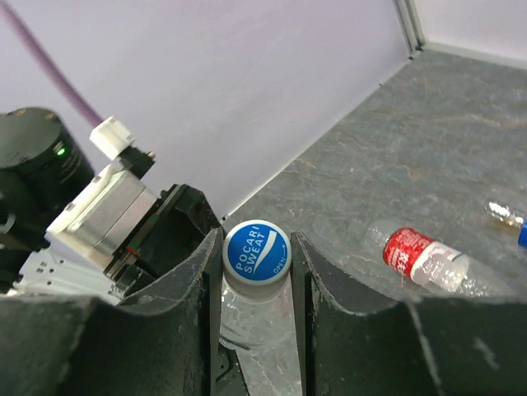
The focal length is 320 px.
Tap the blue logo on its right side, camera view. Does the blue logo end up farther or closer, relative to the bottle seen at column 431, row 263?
Farther
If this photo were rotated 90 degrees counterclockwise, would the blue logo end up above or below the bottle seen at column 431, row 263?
Below
